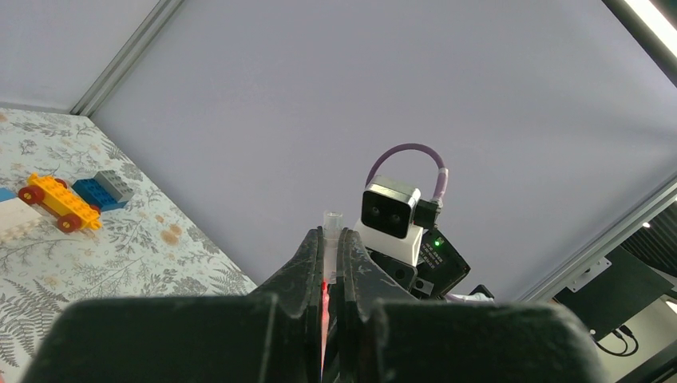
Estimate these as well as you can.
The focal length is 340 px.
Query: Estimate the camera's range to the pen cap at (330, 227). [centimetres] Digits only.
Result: 13.9
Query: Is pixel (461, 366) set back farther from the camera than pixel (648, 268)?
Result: No
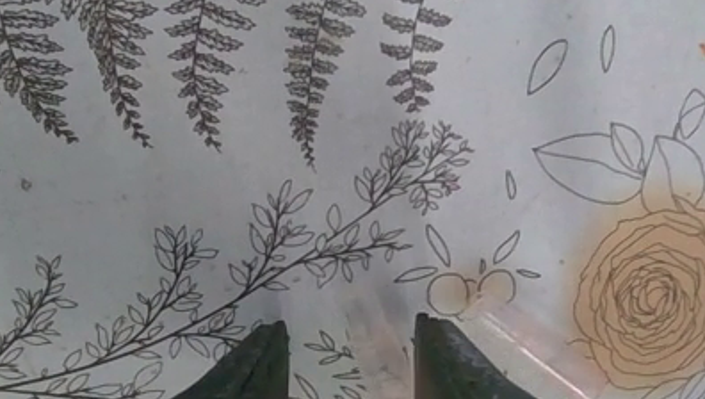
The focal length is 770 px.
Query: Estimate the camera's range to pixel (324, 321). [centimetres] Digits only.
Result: 15.3
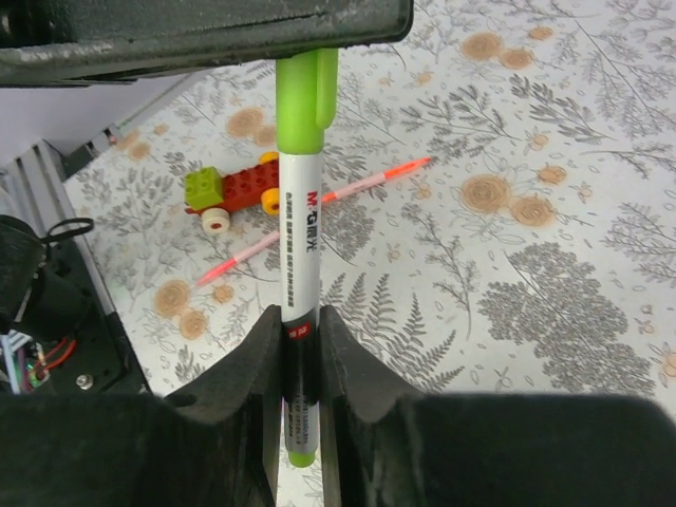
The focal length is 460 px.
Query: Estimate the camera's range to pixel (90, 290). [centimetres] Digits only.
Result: 45.0
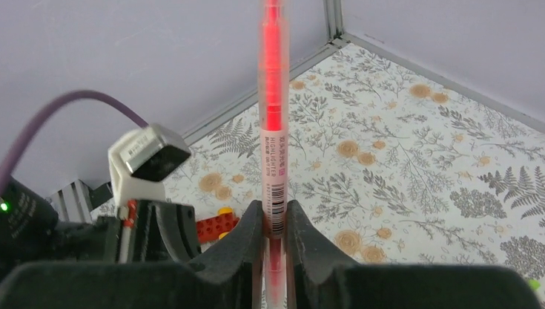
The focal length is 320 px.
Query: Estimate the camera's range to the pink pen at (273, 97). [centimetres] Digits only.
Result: 10.9
